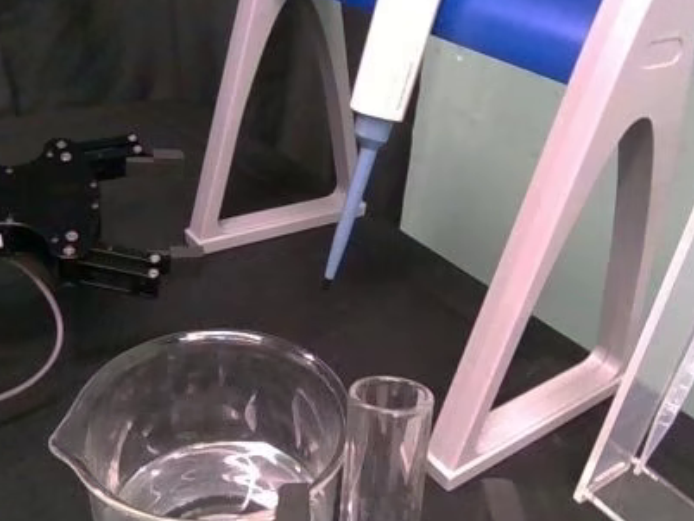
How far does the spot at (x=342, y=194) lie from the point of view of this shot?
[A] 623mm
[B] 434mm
A
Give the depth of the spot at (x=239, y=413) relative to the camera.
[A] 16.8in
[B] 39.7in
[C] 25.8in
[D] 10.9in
D
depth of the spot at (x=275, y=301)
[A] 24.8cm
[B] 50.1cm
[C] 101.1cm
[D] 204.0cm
B
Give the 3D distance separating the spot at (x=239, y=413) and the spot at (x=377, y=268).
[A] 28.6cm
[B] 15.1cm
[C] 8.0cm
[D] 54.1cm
A
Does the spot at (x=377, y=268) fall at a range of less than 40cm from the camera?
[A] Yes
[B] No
B
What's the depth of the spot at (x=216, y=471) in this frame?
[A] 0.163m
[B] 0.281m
B
